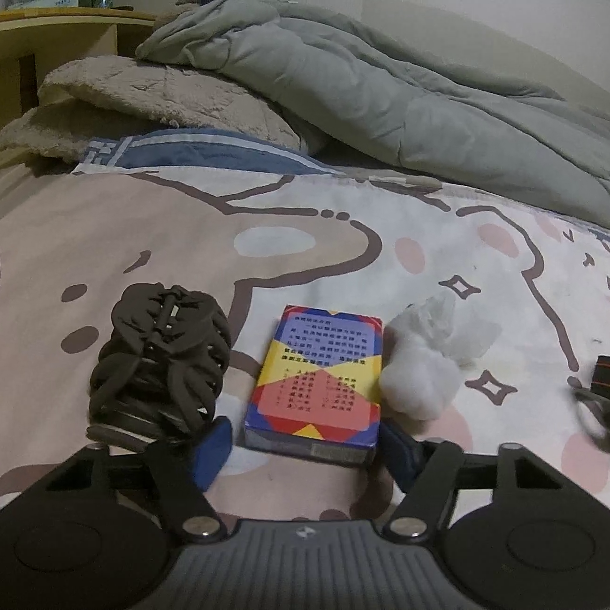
Q: Would a 9 centimeters slot accommodate the colourful small box at column 314, row 401 widthwise? Reply YES or NO.
A: YES
Q: What is the distance between the camera and the colourful small box at column 314, row 401?
A: roughly 14.8 centimeters
